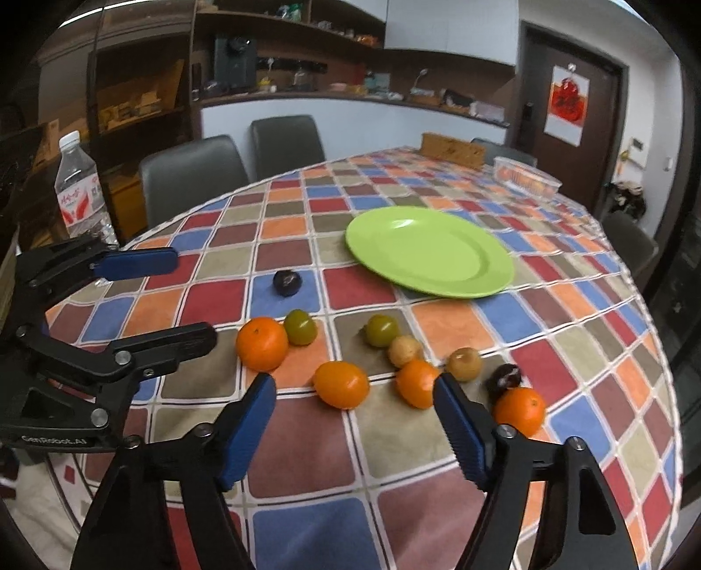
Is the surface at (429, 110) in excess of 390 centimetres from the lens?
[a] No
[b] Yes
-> a
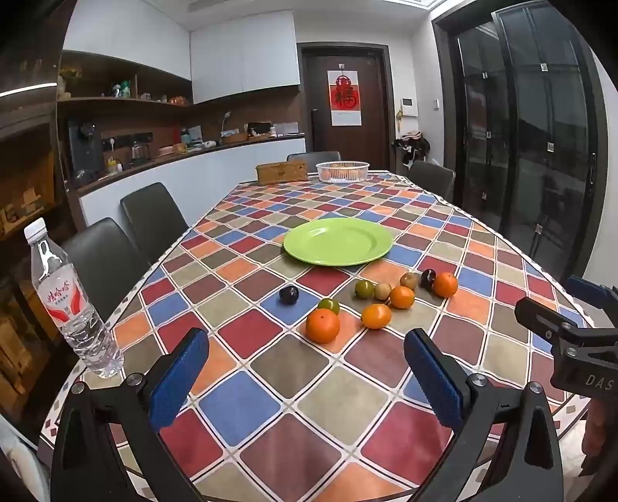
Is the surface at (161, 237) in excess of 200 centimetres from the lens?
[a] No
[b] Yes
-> a
